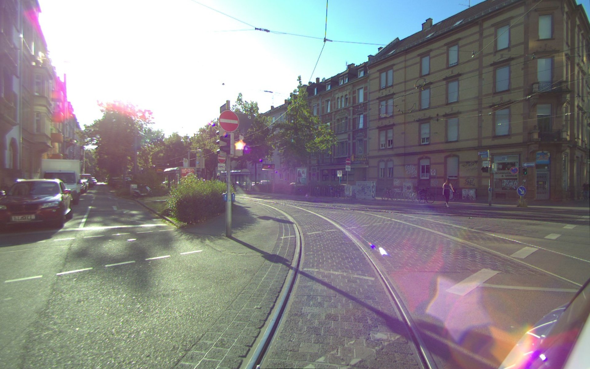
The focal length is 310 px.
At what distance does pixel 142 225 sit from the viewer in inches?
424

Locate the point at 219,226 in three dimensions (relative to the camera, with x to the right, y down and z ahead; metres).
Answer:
(-2.34, 1.44, 9.99)

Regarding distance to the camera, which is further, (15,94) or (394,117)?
(394,117)

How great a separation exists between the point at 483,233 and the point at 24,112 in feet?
122

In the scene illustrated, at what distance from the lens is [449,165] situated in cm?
3171

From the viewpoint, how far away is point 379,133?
39279 mm

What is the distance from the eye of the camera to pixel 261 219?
38.4 ft

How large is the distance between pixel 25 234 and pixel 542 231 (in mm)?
15115

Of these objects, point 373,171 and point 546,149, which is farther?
point 373,171

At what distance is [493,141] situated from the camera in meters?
27.9

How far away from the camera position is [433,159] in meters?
32.9

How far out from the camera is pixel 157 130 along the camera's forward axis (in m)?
48.9

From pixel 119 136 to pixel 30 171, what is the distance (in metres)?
16.4

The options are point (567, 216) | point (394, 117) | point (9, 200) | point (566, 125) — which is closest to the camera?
point (9, 200)

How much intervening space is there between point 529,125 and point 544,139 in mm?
1789

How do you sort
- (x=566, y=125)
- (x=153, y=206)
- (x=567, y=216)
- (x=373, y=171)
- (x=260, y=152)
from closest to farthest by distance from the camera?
(x=567, y=216), (x=153, y=206), (x=566, y=125), (x=373, y=171), (x=260, y=152)

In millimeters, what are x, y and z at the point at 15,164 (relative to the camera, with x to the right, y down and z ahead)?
(-23407, -1391, 25926)

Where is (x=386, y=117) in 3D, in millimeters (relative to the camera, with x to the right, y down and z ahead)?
(11942, -7671, 38319)

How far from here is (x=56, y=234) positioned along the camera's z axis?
882 centimetres

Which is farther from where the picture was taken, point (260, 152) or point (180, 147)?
point (180, 147)

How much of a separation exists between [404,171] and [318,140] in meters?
11.7

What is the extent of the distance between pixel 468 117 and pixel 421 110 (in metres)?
5.43

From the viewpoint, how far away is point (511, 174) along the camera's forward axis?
87.3ft
